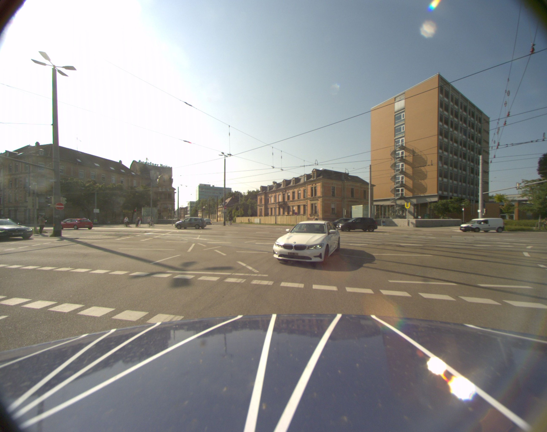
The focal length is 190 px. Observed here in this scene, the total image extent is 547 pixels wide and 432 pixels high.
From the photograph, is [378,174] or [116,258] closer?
[116,258]

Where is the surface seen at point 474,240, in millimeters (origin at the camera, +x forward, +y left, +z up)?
(14260, -14875, -1685)

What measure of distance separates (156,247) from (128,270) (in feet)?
15.5

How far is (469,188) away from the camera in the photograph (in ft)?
200

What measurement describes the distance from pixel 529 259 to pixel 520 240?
9.93 m

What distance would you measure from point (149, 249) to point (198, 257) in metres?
3.91

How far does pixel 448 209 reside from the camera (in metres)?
47.5

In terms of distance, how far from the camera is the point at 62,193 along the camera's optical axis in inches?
1702

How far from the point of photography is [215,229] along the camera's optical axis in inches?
1015

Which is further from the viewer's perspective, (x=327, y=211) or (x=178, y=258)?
(x=327, y=211)

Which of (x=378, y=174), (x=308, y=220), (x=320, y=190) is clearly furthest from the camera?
(x=378, y=174)

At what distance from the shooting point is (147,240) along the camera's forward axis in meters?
14.3

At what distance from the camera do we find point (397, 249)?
10696mm

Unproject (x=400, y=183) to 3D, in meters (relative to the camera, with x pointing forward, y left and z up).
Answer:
(54.30, -35.51, 9.70)

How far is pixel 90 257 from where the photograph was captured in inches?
325

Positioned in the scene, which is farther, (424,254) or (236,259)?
(424,254)

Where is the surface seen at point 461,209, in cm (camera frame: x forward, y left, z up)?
(4438, -4319, 209)

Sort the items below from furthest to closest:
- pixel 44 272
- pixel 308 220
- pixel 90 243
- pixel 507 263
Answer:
1. pixel 308 220
2. pixel 90 243
3. pixel 507 263
4. pixel 44 272

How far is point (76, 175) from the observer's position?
49.0 meters

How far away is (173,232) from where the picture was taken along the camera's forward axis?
22.1 metres

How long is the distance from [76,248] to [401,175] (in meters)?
67.7

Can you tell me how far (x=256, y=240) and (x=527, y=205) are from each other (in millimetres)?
42196

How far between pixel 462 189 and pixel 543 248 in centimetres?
6333
